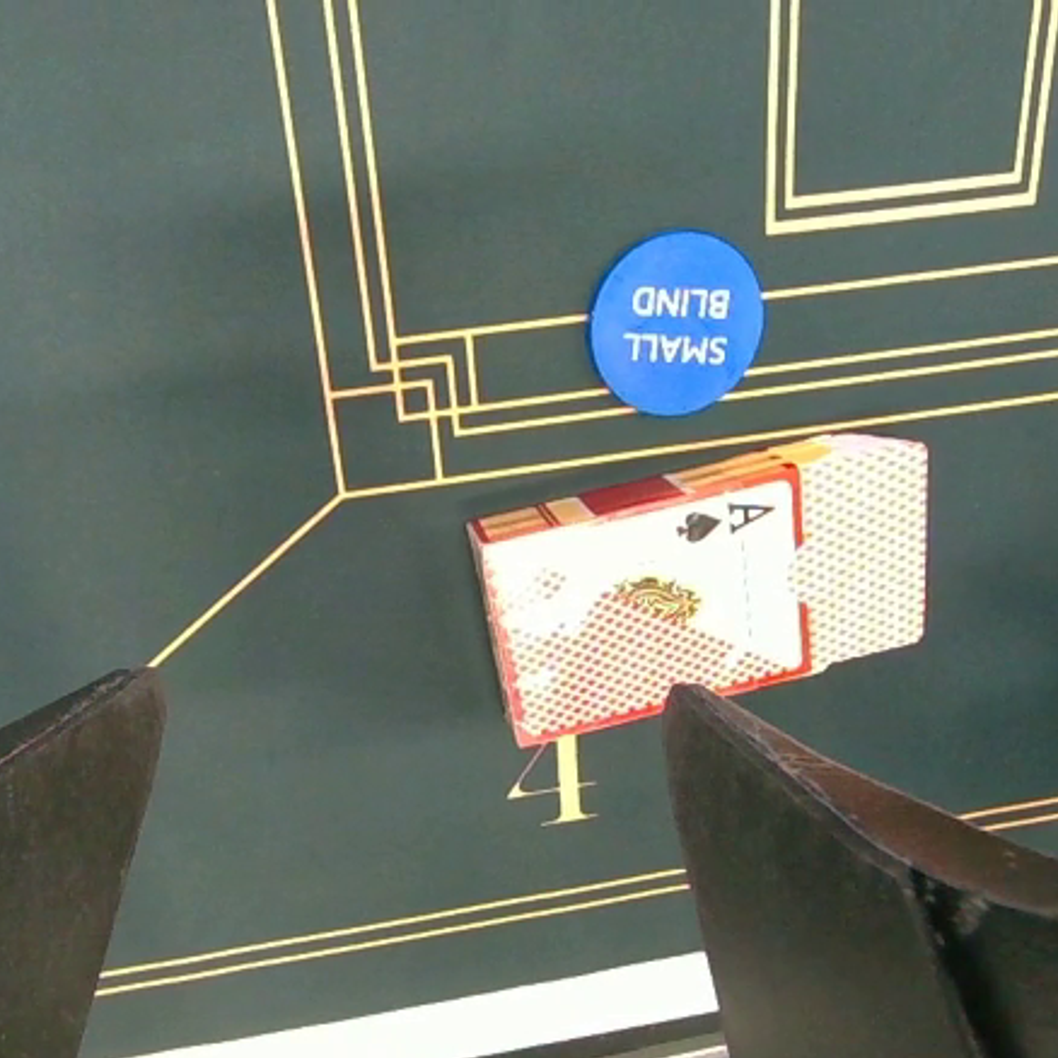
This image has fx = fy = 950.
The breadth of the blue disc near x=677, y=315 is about 4.9 cm.
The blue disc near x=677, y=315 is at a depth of 25.5 cm.
